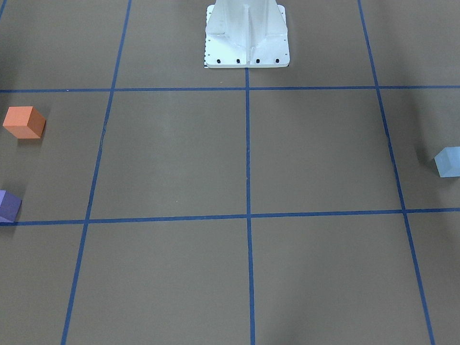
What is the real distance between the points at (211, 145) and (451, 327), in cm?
73.2
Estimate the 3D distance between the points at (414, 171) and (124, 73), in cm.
89.3
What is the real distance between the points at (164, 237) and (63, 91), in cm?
55.0
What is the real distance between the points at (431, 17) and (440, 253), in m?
0.834
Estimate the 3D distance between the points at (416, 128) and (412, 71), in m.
0.216
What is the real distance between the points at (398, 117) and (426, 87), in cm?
15.9
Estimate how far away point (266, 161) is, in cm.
89.8
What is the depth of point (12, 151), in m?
0.878
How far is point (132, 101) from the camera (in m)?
0.961
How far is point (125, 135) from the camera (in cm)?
91.2
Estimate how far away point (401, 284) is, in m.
0.780
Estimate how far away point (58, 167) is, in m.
0.858
